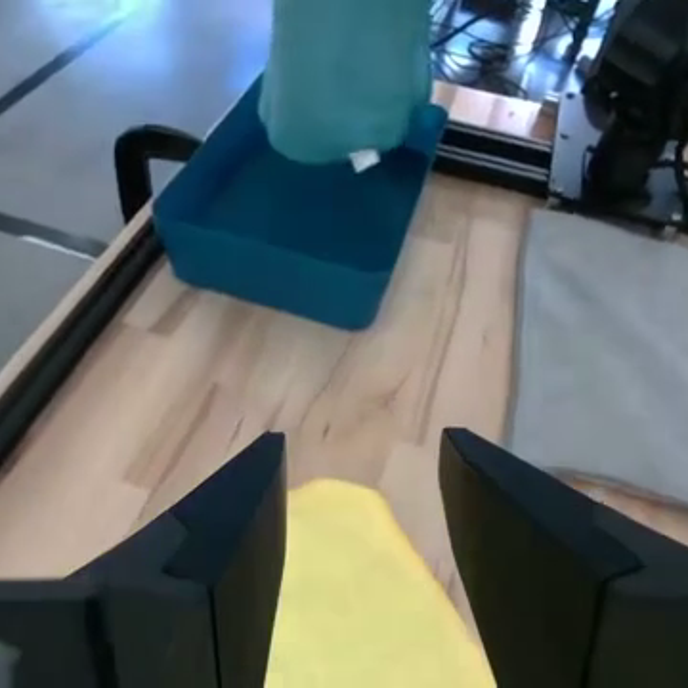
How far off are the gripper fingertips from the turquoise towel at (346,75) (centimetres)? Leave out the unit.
44.3
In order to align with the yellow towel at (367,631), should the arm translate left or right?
right
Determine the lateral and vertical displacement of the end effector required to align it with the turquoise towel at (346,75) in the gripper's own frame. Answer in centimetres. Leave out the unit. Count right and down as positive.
[2.2, -9.3]
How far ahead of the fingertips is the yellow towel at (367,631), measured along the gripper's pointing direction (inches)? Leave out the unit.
6.6
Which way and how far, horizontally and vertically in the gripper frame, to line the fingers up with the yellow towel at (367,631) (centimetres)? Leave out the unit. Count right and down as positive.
[2.4, 20.3]
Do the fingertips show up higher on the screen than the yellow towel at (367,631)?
yes
